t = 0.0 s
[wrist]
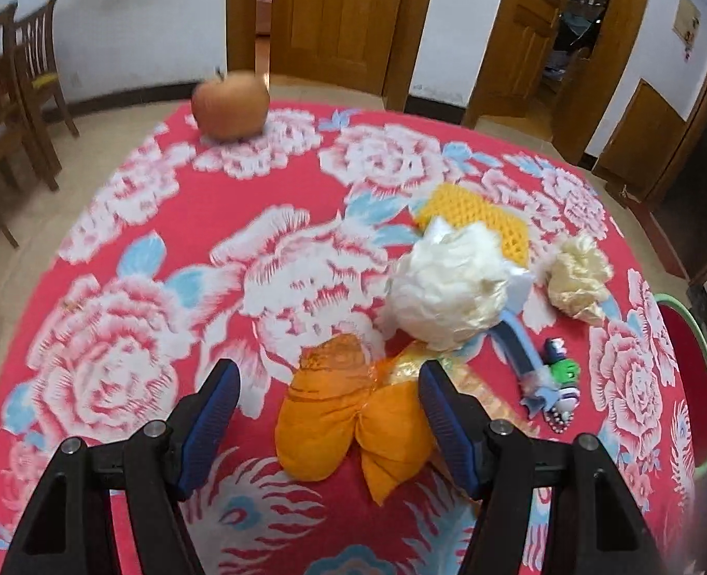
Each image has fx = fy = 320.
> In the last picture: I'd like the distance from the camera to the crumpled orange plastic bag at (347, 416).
11.2 cm
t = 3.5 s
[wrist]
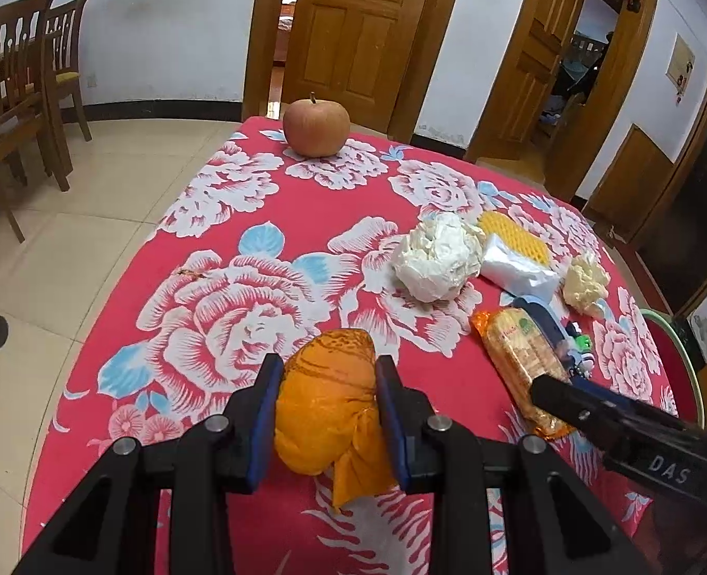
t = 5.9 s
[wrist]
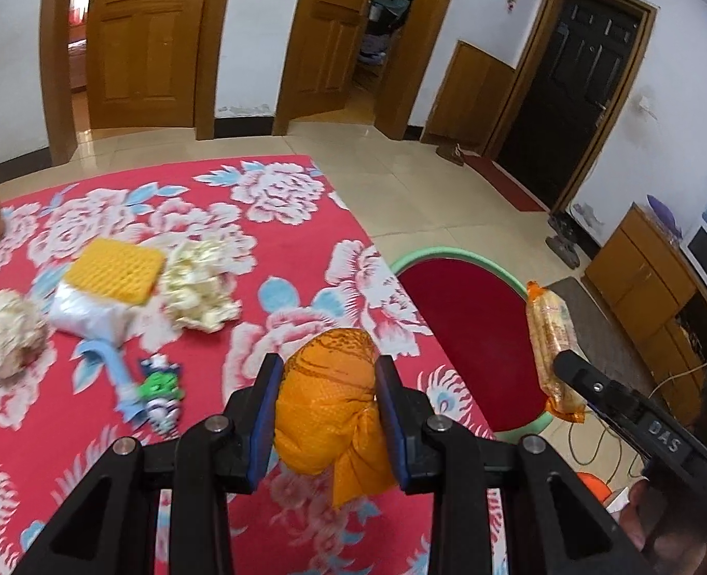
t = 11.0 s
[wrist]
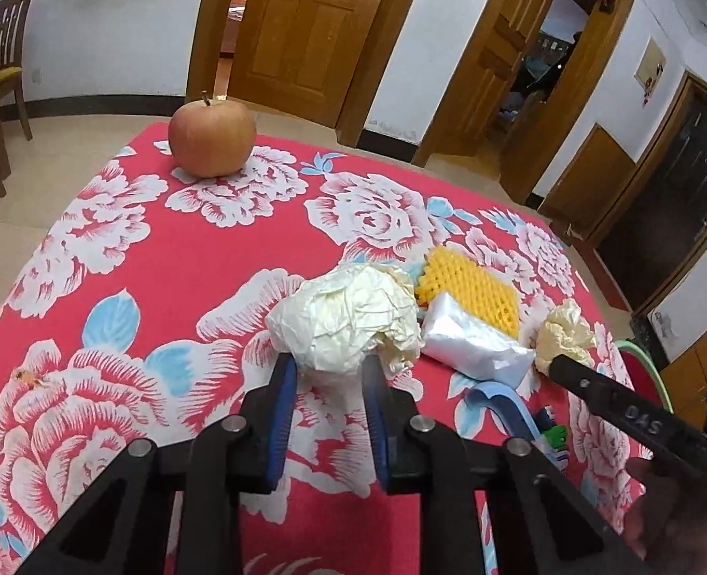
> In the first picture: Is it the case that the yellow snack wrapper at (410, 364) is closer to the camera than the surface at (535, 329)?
yes
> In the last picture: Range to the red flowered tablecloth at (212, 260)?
17.5 cm
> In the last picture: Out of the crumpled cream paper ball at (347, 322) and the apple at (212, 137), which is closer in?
the crumpled cream paper ball
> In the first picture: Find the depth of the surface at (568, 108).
163.7 cm
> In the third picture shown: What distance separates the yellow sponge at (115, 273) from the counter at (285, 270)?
14.7 cm
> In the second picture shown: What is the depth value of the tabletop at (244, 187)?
25.5 cm
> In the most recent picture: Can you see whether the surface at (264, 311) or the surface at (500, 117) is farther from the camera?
the surface at (500, 117)
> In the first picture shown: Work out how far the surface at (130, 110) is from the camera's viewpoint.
132.5 cm
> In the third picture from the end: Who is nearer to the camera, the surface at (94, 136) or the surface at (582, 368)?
the surface at (582, 368)
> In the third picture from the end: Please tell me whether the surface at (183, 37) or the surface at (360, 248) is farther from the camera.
the surface at (183, 37)
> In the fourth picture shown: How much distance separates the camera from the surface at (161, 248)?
16.7 cm
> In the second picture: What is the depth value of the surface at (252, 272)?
19.5 cm
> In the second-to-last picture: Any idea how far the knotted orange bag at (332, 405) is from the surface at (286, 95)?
187.2 cm
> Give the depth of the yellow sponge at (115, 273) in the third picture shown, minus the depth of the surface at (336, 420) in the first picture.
9.0 cm
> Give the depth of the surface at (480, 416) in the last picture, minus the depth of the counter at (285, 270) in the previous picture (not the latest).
-10.7 cm
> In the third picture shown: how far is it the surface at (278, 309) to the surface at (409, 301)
11.6 cm
